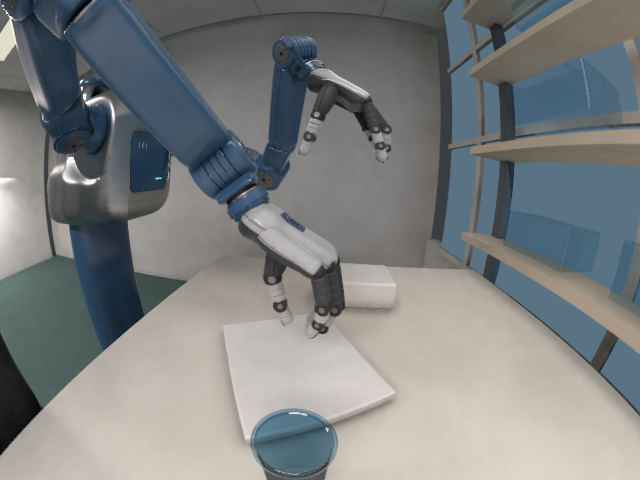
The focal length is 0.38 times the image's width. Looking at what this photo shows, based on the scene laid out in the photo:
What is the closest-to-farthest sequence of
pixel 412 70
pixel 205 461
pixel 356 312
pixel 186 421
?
pixel 205 461
pixel 186 421
pixel 356 312
pixel 412 70

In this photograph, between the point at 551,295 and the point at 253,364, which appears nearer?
the point at 253,364

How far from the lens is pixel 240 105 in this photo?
2107mm

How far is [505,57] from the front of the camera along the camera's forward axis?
0.570 m

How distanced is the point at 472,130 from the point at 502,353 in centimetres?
147.7

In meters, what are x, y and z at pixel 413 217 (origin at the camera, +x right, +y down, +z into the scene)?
(0.924, -0.222, 2.305)

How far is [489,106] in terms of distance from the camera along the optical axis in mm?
1087

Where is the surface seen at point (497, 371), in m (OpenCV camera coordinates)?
(0.378, 0.280, 0.375)

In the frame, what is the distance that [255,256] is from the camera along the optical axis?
2.478m

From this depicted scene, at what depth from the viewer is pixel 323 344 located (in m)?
0.470

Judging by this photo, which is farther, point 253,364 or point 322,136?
point 322,136

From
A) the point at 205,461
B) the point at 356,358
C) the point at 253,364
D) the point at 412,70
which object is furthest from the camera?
the point at 412,70

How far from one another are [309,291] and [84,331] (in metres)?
2.162

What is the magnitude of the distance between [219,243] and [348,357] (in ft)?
7.639

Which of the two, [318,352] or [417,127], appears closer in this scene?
[318,352]

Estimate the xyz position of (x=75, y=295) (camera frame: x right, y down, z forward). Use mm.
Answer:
(-2787, 633, 1757)

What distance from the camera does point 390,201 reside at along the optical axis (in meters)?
2.280

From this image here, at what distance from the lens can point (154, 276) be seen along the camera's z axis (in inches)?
102.06

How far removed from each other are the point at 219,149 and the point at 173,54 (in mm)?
3080

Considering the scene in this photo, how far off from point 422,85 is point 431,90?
0.105m

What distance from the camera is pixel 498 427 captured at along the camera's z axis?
0.797 feet

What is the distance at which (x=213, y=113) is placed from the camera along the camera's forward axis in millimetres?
270

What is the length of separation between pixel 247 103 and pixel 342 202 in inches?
54.15
